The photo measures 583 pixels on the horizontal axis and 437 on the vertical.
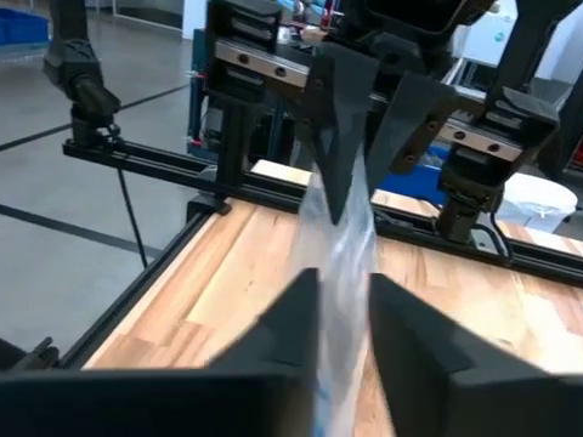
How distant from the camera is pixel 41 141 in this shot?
2.481 metres

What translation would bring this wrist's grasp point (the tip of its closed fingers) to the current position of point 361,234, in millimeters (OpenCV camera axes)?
(9, -13, 28)

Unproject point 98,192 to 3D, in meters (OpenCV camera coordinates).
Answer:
(-1.001, -0.136, 2.086)

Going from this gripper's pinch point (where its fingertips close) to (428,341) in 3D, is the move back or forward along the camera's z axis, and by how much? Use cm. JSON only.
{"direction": "back", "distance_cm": 4.2}

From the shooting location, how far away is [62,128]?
8.876 ft

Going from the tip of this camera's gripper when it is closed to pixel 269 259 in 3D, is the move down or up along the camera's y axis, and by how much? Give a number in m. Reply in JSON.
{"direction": "down", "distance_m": 0.033}

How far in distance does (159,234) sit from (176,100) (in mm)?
2142

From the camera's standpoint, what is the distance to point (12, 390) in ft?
0.116

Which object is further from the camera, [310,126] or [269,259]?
[269,259]

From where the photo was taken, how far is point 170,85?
12.478ft

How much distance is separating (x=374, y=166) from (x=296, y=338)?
11.9 centimetres

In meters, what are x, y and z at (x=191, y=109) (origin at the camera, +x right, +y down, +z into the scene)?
(-0.601, -0.655, 2.396)

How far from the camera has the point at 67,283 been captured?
1.490 metres

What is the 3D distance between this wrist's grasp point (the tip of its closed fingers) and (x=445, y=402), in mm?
50

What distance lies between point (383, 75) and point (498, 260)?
0.475 metres

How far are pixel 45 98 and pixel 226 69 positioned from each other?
3551mm

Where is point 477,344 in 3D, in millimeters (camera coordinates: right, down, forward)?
(32, 22, 66)

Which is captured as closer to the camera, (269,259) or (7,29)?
(269,259)

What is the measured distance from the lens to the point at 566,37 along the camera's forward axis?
3.772m

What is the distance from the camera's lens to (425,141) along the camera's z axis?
204 millimetres

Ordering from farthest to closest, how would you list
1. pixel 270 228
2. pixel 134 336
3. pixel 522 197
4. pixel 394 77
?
pixel 522 197 > pixel 270 228 > pixel 134 336 > pixel 394 77

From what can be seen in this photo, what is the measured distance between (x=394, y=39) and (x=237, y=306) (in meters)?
0.306

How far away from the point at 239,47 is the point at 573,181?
4150mm

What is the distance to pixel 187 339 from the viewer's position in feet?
1.207

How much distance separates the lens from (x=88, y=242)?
1723 mm

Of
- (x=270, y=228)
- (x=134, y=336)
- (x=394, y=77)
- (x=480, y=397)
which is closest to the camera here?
(x=480, y=397)

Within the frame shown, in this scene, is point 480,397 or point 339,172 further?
point 339,172
